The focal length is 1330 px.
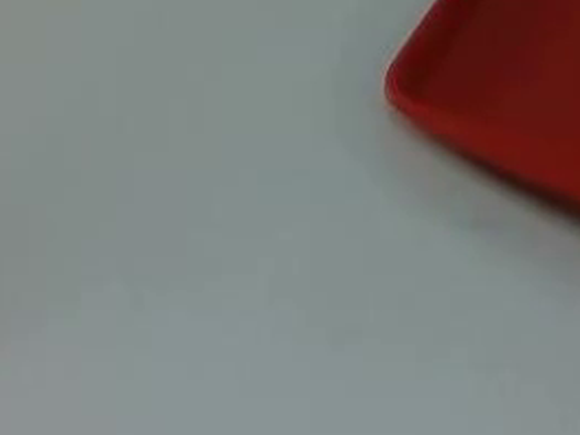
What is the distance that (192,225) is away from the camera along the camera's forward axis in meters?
0.521

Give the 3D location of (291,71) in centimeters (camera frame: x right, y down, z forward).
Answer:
(0.0, -6.3, 58.0)

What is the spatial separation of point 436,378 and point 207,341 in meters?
0.083

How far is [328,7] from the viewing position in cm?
60.7

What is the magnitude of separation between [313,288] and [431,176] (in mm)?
74

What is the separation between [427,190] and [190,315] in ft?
0.360

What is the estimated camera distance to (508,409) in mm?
458

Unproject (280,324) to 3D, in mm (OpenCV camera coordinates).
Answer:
(-4, 39, 487)

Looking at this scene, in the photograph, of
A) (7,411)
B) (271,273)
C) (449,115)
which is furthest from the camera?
(449,115)

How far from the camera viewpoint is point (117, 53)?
591 mm

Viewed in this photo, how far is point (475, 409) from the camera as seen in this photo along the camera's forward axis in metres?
0.459

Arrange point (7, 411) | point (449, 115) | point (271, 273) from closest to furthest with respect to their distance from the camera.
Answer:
point (7, 411), point (271, 273), point (449, 115)

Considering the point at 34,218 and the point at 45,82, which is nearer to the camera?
the point at 34,218

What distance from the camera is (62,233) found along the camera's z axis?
0.520 meters

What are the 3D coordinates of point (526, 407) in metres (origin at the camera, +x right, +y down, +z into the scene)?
(0.081, 0.065, 0.459)

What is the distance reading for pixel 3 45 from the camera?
596 mm

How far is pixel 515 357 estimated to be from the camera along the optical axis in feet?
1.554

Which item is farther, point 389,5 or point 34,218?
point 389,5

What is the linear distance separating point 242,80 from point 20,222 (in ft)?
0.384

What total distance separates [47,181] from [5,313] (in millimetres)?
67

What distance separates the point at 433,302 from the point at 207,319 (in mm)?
84

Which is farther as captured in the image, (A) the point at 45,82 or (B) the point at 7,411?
(A) the point at 45,82

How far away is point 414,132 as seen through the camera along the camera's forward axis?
0.551 m
